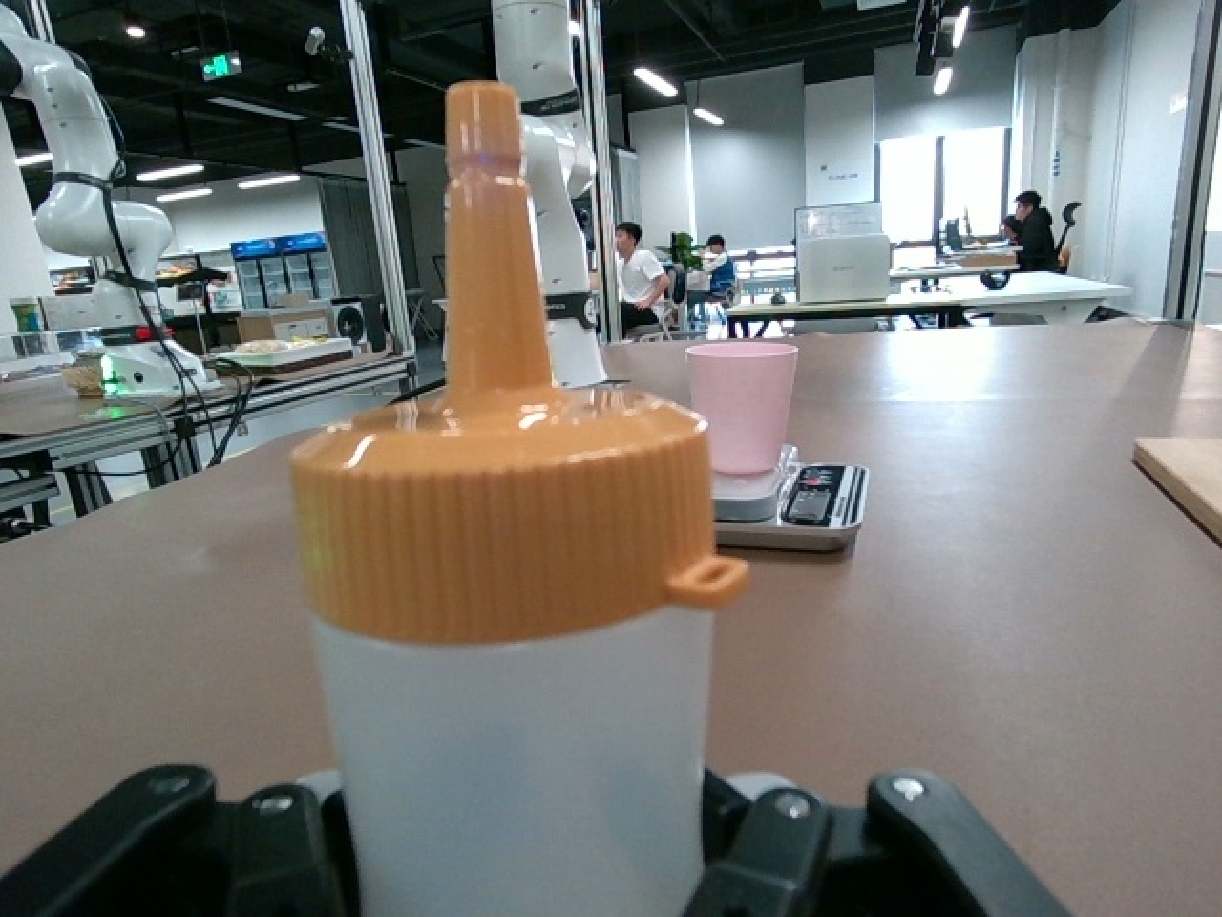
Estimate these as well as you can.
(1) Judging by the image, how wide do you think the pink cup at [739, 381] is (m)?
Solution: Approximately 0.066 metres
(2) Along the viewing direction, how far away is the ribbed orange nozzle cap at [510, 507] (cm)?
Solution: Approximately 7.6 centimetres
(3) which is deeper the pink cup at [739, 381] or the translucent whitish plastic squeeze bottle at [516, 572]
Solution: The pink cup
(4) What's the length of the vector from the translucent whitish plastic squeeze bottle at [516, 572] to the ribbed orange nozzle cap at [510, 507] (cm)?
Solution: Approximately 0.7 centimetres
